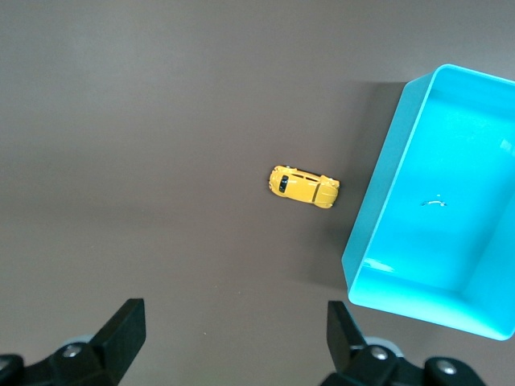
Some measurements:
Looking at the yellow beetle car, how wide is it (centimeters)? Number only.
4.5
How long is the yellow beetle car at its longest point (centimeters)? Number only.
10.4
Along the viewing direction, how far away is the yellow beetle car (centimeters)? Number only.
45.7
